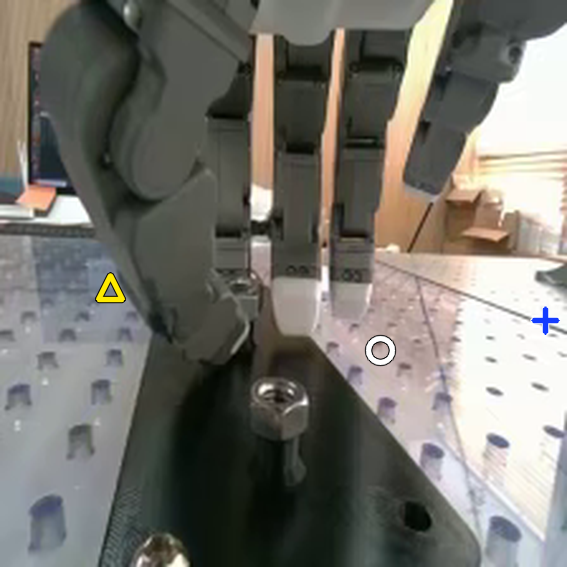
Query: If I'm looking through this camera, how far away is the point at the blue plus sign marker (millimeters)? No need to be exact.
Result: 249
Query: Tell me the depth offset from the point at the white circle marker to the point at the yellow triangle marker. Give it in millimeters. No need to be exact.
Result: 67
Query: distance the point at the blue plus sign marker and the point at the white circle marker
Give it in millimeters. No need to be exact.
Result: 160
